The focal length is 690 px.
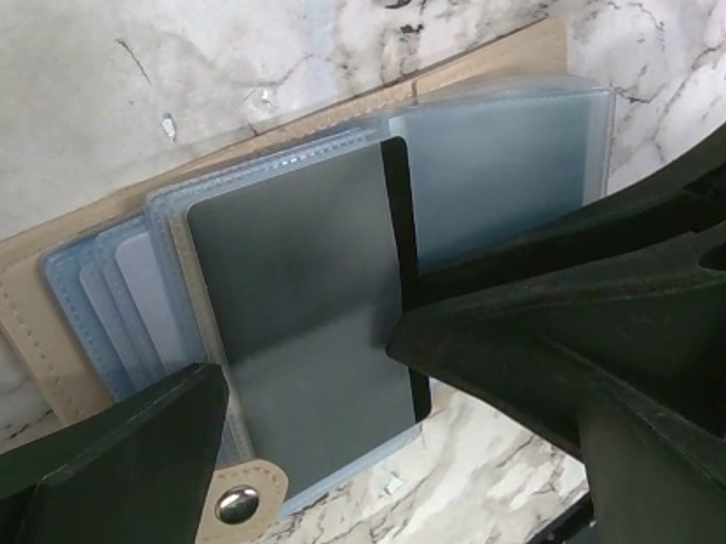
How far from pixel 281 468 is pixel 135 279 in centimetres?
6.4

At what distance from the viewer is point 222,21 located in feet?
0.460

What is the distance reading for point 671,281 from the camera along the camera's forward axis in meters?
0.137

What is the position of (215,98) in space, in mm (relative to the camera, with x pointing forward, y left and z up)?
(145, 30, 35)

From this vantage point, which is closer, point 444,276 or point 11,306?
point 11,306

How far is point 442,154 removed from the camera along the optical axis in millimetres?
166

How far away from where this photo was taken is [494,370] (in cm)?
16.4

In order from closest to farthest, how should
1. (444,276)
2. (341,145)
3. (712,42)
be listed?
(341,145)
(444,276)
(712,42)

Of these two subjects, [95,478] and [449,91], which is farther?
[449,91]

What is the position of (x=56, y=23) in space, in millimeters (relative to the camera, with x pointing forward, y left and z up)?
(124, 52, 43)

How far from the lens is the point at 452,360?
0.544 feet

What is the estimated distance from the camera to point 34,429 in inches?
5.76

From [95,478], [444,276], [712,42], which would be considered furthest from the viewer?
[712,42]

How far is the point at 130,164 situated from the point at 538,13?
0.119 m

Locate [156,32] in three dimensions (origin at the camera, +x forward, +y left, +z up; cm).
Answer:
(13.4, 3.8, 4.5)

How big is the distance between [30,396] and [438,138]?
105 millimetres

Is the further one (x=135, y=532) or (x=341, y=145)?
(x=341, y=145)

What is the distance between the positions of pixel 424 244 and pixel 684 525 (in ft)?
0.339

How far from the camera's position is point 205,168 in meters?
0.146

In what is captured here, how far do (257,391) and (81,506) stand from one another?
7.1 cm

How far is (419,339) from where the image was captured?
166mm

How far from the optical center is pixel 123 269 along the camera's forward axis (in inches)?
5.43
